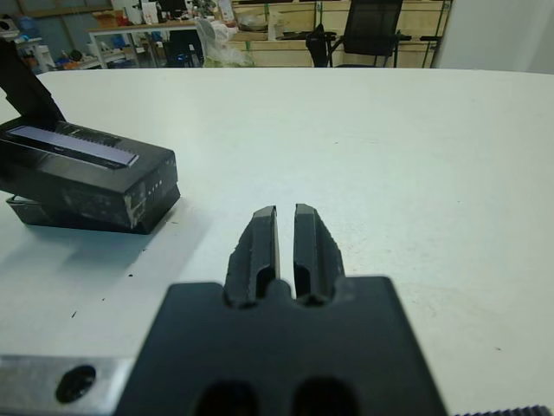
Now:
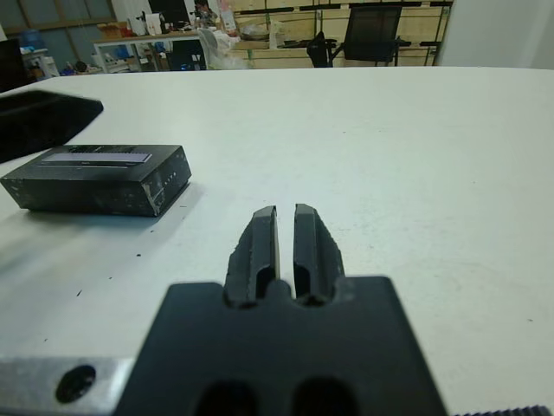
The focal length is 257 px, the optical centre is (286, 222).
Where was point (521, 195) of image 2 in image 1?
[504, 216]
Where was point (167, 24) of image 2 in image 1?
[164, 13]
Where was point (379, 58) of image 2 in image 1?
[379, 52]
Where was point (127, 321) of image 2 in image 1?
[118, 344]
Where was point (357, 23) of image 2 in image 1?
[358, 16]
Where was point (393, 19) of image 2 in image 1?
[394, 12]
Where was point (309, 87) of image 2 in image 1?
[305, 90]
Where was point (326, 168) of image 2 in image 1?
[317, 182]
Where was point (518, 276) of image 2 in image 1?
[492, 303]
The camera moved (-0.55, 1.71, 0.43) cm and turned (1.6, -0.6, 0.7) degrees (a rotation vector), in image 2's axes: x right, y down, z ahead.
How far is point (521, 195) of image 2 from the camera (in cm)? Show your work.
Match in image 1: (504, 216)
Lens distortion: small
Corrected for the turn = (504, 216) rotated by (-1.6, 0.6, -0.7) degrees = (509, 220)
Shift in y = 220 − 195 = 25 px
Pixels from centre = 220 − 222 = -2 px
Depth = (focal length × move down − pixels from centre × move ahead) / shift = (257 × 1.71 − (-2) × 0.43) / 25 = (439.47 − (-0.86)) / 25 = 440.33 / 25 = 17.6 cm
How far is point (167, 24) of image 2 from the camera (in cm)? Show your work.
Match in image 1: (164, 13)
Lens distortion: small
Corrected for the turn = (164, 13) rotated by (-1.6, 0.6, -0.7) degrees = (167, 27)
Shift in y = 27 − 24 = 3 px, too small to triangulate
Depth by eye ≈ 332.1 cm
